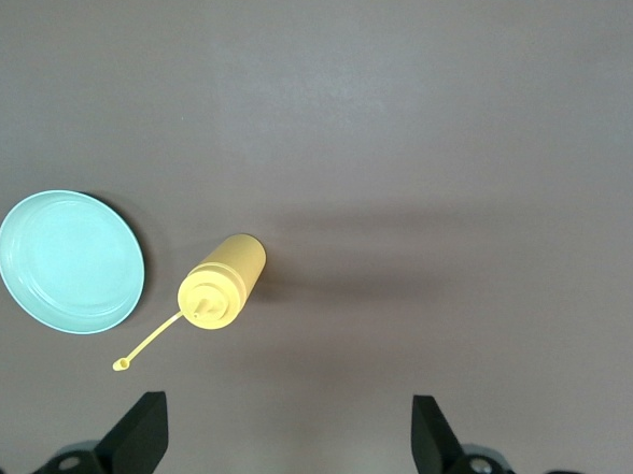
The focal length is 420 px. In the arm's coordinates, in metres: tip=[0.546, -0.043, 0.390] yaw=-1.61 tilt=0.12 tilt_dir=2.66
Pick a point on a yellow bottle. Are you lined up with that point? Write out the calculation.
Yellow bottle: at (223, 281)
Going straight down, the gripper lands at: (325, 230)
Error right in the picture: about -0.091 m
Error up in the picture: about -0.020 m
Picture right, in the arm's axes = (cos(yaw), sin(yaw)) = (cos(-1.61), sin(-1.61)) = (-0.039, -0.999)
Picture up, in the arm's axes = (-sin(yaw), cos(yaw)) = (0.999, -0.039)
Move = error right * picture right + error up * picture up = -0.091 * (-0.039, -0.999) + (-0.020) * (0.999, -0.039) = (-0.016, 0.092) m
Goal = tip + move = (0.546, -0.043) + (-0.016, 0.092) = (0.530, 0.049) m
Distance to move = sqrt((-0.016)^2 + 0.092^2) = 0.093 m
Lined up (within 0.02 m)? 0.093 >= 0.02, so no
